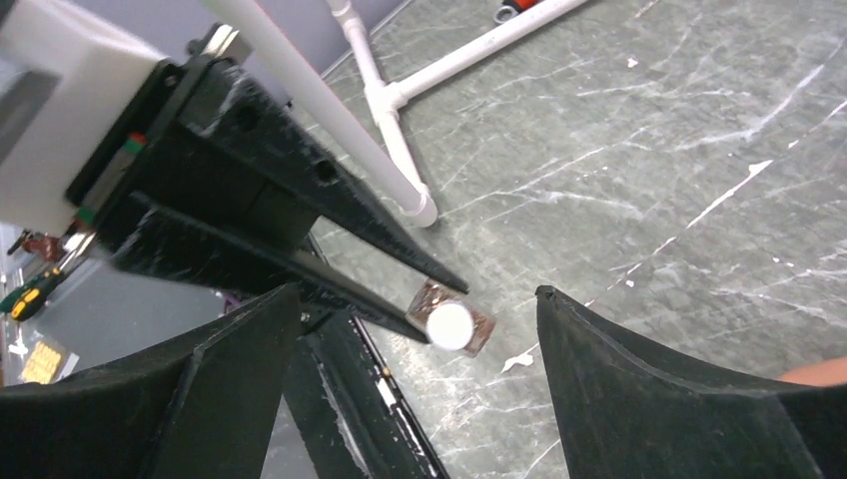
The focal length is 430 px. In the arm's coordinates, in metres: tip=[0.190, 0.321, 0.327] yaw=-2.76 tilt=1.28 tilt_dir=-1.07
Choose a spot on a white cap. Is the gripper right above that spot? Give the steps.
White cap: at (450, 319)
Going straight down, the gripper lands at: (440, 307)
Error right in the picture ≈ 0.012 m
Error up in the picture ≈ -0.009 m
Picture right, in the arm's axes = (cos(yaw), sin(yaw)) = (cos(-2.76), sin(-2.76)) = (-0.928, -0.372)
Picture up, in the arm's axes = (-sin(yaw), cos(yaw)) = (0.372, -0.928)
Move = error right * picture right + error up * picture up = 0.012 * (-0.928, -0.372) + (-0.009) * (0.372, -0.928) = (-0.014, 0.004) m
Target = tip + move = (0.190, 0.321) + (-0.014, 0.004) = (0.176, 0.325) m
Distance to move = sqrt((-0.014)^2 + 0.004^2) = 0.015 m
Lined up (within 0.02 m)? 0.015 < 0.02, so yes
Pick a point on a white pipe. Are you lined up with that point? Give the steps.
White pipe: at (396, 184)
Going straight down, the gripper lands at: (440, 307)
Error right in the picture ≈ -0.112 m
Error up in the picture ≈ 0.171 m
Picture right, in the arm's axes = (cos(yaw), sin(yaw)) = (cos(-2.76), sin(-2.76)) = (-0.928, -0.372)
Picture up, in the arm's axes = (-sin(yaw), cos(yaw)) = (0.372, -0.928)
Move = error right * picture right + error up * picture up = -0.112 * (-0.928, -0.372) + 0.171 * (0.372, -0.928) = (0.168, -0.117) m
Target = tip + move = (0.190, 0.321) + (0.168, -0.117) = (0.358, 0.204) m
Distance to move = sqrt(0.168^2 + (-0.117)^2) = 0.205 m
Lined up (within 0.02 m)? 0.205 >= 0.02, so no
